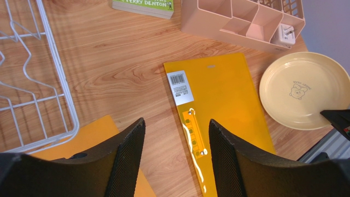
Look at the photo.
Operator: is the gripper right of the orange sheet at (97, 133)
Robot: Yes.
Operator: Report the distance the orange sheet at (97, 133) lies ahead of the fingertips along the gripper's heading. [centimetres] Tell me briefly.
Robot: 7.6cm or so.
